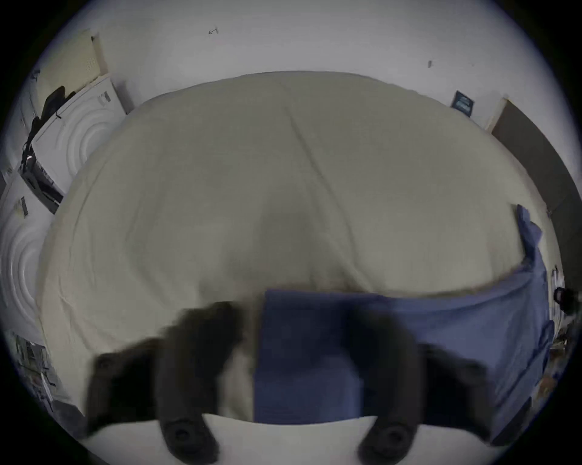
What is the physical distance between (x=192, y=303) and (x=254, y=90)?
1.431 feet

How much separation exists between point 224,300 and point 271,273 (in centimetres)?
3.6

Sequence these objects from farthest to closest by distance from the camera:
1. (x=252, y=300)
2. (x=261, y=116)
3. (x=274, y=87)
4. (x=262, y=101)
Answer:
(x=274, y=87) > (x=262, y=101) > (x=261, y=116) > (x=252, y=300)

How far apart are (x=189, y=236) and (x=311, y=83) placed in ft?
1.552

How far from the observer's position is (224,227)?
5.00 inches

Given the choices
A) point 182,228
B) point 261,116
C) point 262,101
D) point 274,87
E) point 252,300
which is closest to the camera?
point 252,300

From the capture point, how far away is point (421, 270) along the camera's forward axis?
0.107m

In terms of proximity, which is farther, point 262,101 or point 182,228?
point 262,101

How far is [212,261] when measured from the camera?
4.51 inches

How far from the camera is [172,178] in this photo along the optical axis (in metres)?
0.159

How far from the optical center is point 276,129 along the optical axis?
0.193 m

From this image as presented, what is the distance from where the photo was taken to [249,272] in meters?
0.111

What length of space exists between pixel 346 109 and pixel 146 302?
364mm

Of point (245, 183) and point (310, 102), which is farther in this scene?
point (310, 102)

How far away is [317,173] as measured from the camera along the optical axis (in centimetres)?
15.1

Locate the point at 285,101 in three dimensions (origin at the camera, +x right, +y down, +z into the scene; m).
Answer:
(-0.011, -0.238, 0.250)

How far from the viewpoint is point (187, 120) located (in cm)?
24.0

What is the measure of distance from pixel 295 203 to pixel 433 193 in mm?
152

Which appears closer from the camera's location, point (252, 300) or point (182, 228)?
point (252, 300)

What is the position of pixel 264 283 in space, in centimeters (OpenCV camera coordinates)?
(-1.8, 3.3, 10.7)

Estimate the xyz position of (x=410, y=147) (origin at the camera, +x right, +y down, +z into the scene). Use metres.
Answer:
(0.164, -0.119, 0.182)

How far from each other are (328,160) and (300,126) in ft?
0.259

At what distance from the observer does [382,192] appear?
14.1 centimetres
